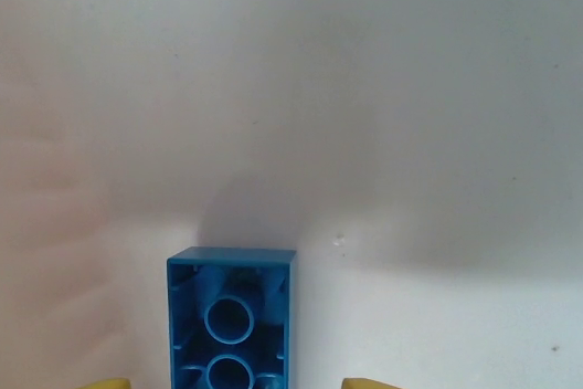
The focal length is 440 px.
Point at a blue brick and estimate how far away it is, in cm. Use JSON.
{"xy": [231, 380], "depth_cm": 11.8}
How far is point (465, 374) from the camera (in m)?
0.121
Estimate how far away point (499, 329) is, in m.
0.117
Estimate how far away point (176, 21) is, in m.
0.123
